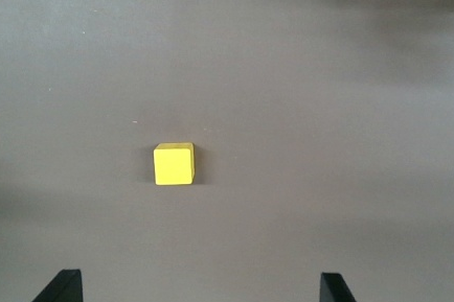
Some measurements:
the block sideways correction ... 0.062 m left.
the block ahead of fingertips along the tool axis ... 0.374 m.
